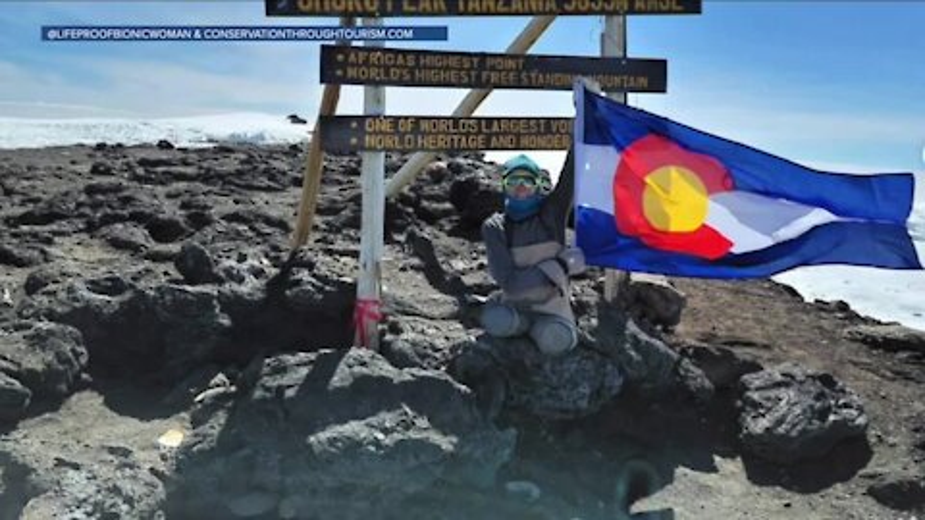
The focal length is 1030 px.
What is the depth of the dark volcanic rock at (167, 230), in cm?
850.8
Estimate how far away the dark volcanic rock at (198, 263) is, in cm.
700.0
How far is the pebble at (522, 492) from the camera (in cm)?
580.9
